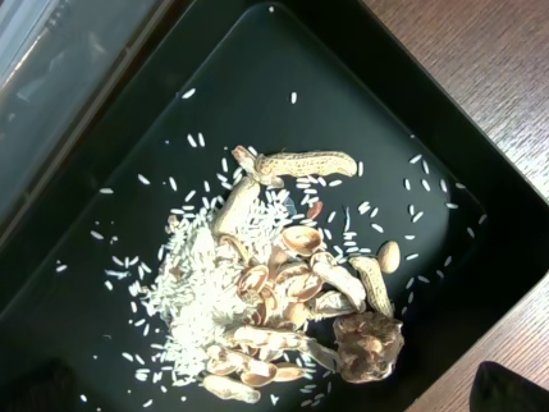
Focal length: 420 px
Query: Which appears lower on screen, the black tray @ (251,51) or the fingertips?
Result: the fingertips
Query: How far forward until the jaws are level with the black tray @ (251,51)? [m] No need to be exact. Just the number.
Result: 0.14
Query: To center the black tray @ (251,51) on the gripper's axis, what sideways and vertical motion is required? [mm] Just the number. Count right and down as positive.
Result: -10, -66
